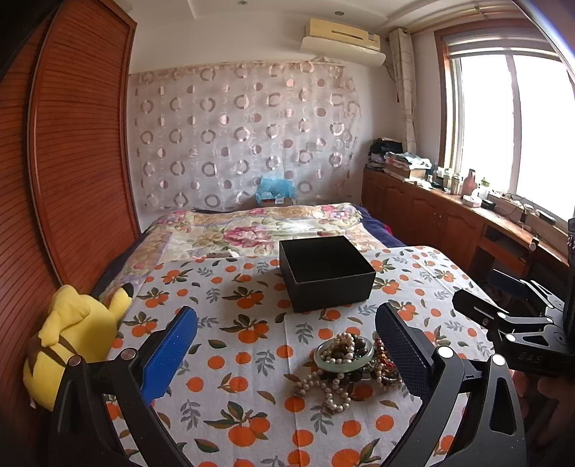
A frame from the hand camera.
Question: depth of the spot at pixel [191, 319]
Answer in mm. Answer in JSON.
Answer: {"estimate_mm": 104}

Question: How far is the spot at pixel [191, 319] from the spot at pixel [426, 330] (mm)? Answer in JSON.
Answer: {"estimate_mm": 324}

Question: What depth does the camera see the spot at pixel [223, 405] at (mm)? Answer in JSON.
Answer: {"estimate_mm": 184}

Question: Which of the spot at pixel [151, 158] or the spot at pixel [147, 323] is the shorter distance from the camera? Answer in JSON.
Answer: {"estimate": "spot at pixel [147, 323]"}

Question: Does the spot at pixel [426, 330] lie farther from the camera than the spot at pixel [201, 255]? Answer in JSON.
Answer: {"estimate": false}

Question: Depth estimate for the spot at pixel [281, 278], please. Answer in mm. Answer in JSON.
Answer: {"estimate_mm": 394}

